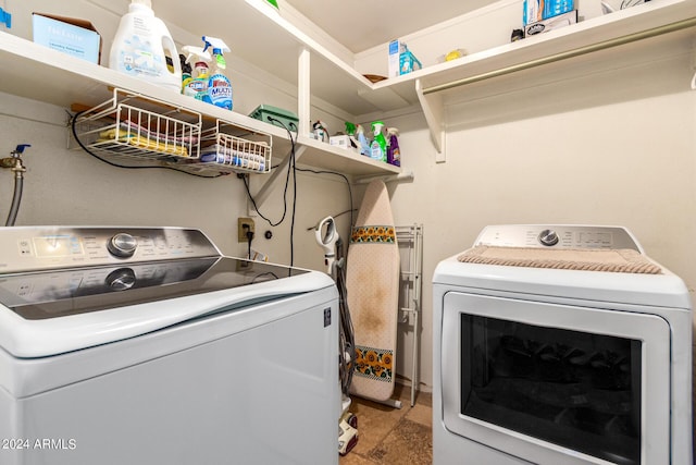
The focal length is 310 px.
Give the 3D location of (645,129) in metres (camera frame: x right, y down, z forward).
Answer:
(1.51, -0.52, 1.58)

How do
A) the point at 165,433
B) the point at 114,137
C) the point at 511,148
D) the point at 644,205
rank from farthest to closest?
the point at 511,148 → the point at 644,205 → the point at 114,137 → the point at 165,433

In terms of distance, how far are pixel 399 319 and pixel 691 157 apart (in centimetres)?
180

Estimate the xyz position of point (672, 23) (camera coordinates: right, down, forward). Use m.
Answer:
(1.39, -0.89, 1.34)

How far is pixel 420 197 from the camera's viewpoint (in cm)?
228

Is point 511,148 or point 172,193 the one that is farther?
point 511,148

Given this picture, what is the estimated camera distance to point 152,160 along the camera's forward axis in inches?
49.7

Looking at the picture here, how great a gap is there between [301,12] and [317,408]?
2151mm

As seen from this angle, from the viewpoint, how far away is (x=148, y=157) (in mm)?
1151

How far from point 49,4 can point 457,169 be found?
2.07 m

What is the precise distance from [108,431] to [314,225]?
5.64ft

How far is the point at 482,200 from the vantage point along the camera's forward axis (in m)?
2.03

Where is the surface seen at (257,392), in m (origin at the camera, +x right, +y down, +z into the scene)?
(-0.21, 0.36, 0.71)

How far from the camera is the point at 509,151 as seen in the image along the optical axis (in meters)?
1.94

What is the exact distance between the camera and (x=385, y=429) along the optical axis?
182 centimetres

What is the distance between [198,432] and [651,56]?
2.40 meters

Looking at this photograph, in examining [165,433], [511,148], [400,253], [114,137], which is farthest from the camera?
[400,253]

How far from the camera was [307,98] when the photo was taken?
1.49 meters

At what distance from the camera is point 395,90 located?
2.06m

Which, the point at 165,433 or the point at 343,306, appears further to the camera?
the point at 343,306

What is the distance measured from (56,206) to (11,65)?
0.45 metres

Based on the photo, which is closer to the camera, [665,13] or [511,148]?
[665,13]

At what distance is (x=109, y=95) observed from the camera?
97 cm
